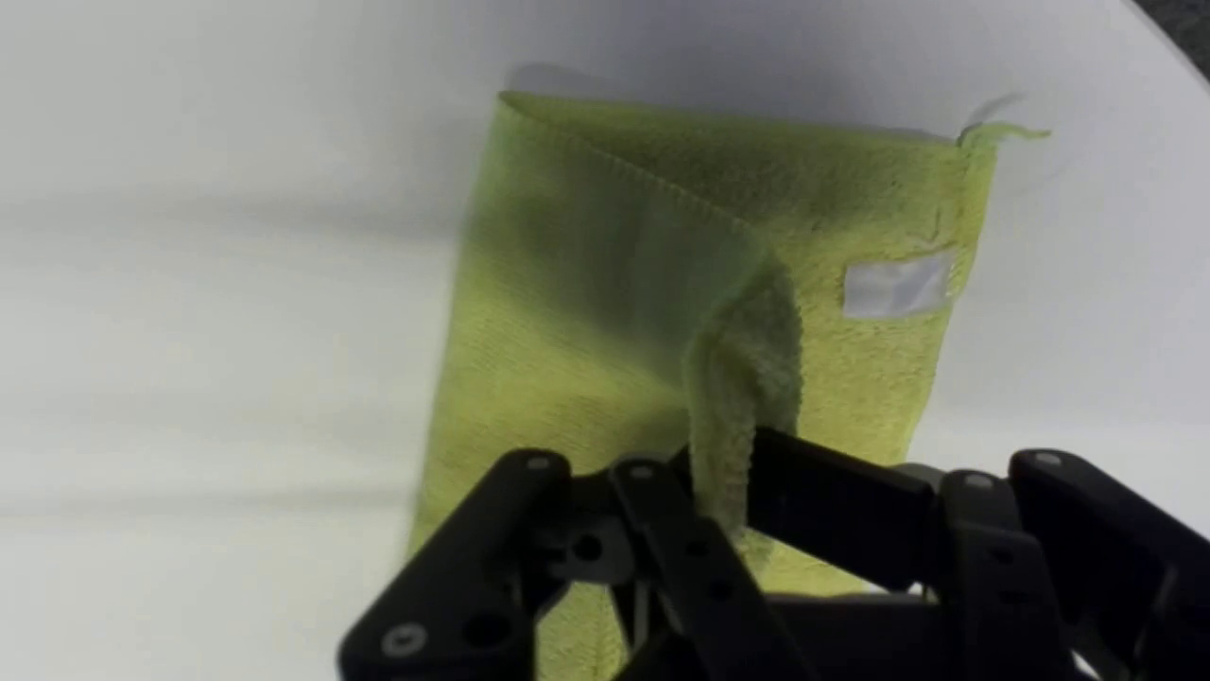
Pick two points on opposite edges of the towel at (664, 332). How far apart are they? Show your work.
Physical size ≈ 15.5 cm
Opposite edges: (453, 308), (934, 364)
Size in the image = sqrt((934 - 453)^2 + (364 - 308)^2) = 484 px
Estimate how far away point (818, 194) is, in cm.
20.0
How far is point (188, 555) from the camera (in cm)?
21.5
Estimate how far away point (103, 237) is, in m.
0.177
